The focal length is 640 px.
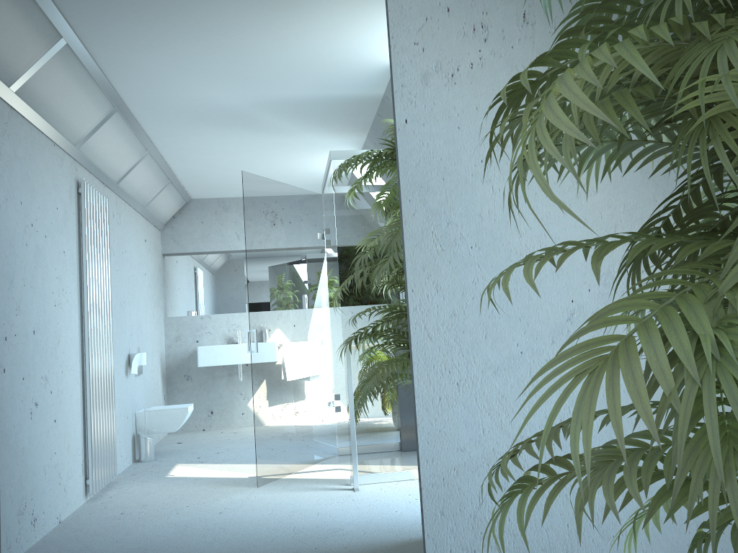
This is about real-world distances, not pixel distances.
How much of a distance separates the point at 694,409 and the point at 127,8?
1.78 meters

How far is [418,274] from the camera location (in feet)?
5.93

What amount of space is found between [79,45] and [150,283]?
27.1 inches

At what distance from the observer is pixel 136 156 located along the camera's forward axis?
1.76 meters

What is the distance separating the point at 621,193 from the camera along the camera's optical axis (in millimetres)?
1911

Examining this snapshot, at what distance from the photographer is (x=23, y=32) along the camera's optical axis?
175 centimetres

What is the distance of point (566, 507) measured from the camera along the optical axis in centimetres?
180

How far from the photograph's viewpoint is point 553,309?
185 cm

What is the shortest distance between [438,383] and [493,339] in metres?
0.20

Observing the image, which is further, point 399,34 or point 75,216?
point 399,34

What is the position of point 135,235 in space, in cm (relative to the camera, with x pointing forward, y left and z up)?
(174, 64, 11)

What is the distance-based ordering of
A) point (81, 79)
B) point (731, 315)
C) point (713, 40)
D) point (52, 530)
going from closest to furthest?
1. point (731, 315)
2. point (713, 40)
3. point (52, 530)
4. point (81, 79)

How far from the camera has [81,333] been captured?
1696 mm

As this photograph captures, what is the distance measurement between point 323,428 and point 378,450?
164mm

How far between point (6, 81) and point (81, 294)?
2.02ft

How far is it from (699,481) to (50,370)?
1.60 metres

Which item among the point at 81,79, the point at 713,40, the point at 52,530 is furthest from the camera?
the point at 81,79

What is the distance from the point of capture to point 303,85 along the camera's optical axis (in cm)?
183

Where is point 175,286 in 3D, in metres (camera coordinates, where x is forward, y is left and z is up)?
(1.74, 0.53, -0.03)

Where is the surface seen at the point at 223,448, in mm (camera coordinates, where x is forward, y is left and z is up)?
(1714, 389, -461)

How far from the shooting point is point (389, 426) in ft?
5.83

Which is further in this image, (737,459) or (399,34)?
(399,34)
